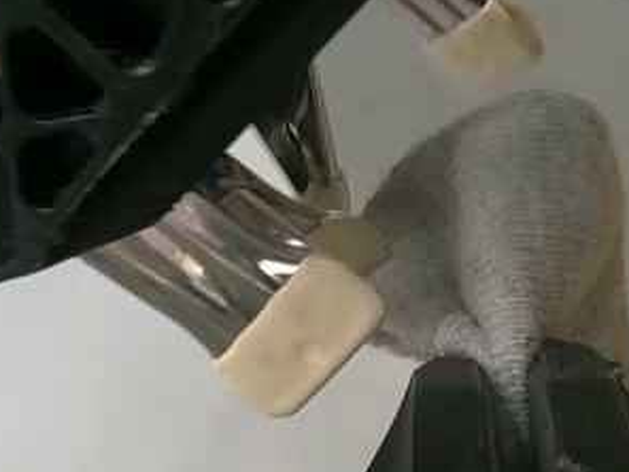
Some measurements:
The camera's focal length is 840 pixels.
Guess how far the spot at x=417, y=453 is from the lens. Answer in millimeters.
72

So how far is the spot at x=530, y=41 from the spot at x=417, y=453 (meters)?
0.089

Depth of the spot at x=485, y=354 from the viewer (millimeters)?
93

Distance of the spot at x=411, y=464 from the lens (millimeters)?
71

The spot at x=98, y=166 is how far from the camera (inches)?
2.9

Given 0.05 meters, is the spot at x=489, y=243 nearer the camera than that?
no

